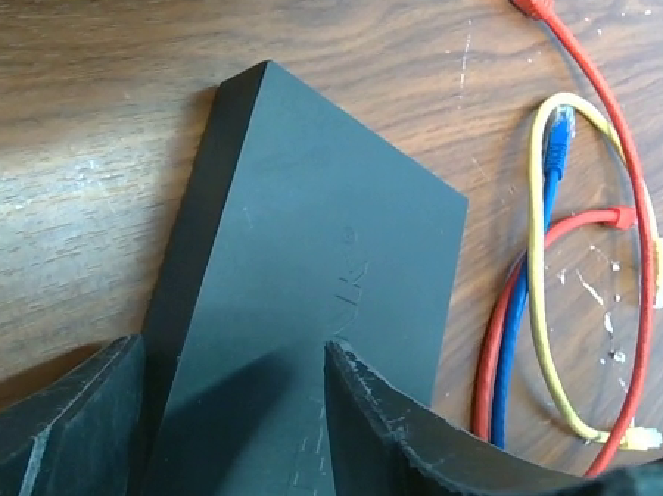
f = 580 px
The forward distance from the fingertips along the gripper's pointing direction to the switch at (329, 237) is 3.6 cm.
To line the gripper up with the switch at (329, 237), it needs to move 2.7 cm right.
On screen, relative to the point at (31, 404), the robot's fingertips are higher.
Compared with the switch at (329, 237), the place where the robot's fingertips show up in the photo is lower.
